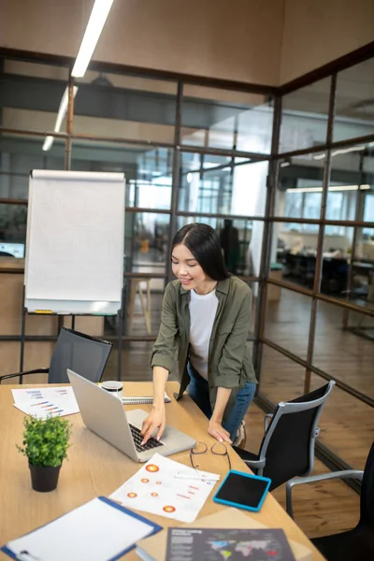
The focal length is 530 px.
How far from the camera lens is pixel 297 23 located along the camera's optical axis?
4.02 metres

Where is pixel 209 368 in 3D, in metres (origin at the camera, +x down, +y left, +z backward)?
(0.38, -0.10, -2.27)

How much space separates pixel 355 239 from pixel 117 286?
161 cm

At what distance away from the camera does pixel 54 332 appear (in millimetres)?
4105

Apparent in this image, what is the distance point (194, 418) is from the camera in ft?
7.09

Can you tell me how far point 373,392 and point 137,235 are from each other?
208 cm

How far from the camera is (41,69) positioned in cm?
385

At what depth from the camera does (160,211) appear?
165 inches

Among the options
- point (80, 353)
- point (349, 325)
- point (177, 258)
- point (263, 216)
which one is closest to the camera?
point (177, 258)

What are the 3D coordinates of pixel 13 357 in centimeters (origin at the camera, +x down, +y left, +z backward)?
(59, 133, -404)

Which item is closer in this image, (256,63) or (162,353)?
(162,353)

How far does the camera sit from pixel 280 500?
2984mm

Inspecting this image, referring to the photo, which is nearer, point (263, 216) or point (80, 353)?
point (80, 353)

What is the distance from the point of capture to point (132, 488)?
155cm

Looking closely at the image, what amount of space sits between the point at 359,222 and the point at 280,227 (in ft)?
3.98

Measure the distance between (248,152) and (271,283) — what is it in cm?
112

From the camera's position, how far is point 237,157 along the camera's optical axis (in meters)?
4.38

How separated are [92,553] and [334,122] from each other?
10.4 ft

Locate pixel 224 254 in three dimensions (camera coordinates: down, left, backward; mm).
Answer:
(-218, -321, -4457)

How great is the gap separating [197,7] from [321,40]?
1000 mm

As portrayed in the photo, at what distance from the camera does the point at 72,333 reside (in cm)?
291

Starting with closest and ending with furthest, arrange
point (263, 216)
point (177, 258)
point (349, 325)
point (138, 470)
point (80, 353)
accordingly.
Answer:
point (138, 470)
point (177, 258)
point (80, 353)
point (349, 325)
point (263, 216)

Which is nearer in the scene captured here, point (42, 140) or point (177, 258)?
point (177, 258)
